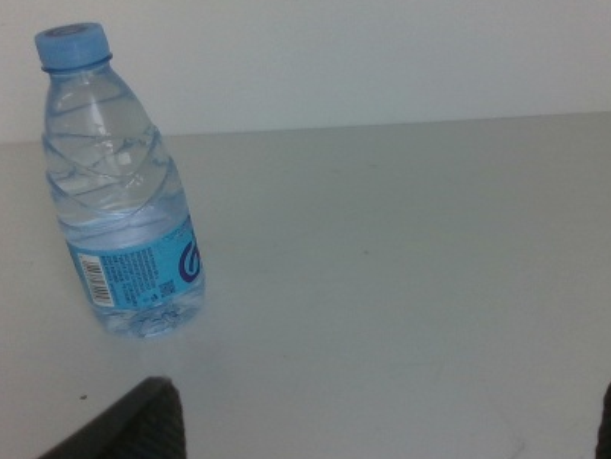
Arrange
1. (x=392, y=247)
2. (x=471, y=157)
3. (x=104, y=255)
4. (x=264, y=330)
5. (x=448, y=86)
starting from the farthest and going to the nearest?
(x=448, y=86) > (x=471, y=157) > (x=392, y=247) > (x=264, y=330) > (x=104, y=255)

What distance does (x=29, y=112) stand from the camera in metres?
0.645

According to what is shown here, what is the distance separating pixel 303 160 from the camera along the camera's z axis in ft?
1.957

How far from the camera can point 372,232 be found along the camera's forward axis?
47.2 centimetres

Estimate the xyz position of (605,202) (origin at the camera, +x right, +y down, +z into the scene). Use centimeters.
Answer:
(21.2, -1.9, 47.6)

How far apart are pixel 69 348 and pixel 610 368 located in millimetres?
288

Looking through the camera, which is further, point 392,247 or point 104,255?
point 392,247

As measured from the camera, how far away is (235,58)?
0.606 m

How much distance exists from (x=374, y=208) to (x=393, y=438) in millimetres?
228

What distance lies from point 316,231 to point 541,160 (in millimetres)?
204

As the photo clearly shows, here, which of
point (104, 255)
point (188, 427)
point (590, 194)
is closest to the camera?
point (188, 427)

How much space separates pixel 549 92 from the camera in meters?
0.610

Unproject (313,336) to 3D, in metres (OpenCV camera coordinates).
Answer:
(0.004, 0.059, 0.378)

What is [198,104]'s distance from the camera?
2.069 ft

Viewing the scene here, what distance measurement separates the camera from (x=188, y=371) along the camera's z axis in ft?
1.193

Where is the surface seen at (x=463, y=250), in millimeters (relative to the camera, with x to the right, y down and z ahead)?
(102, 14, 439)

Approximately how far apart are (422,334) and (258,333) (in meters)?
0.092

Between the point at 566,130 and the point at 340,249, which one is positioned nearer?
the point at 340,249

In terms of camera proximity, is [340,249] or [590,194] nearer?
[340,249]

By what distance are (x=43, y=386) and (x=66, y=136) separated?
0.131 meters

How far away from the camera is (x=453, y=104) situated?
620 mm

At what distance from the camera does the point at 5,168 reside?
2.127ft

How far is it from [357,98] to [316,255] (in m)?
0.219
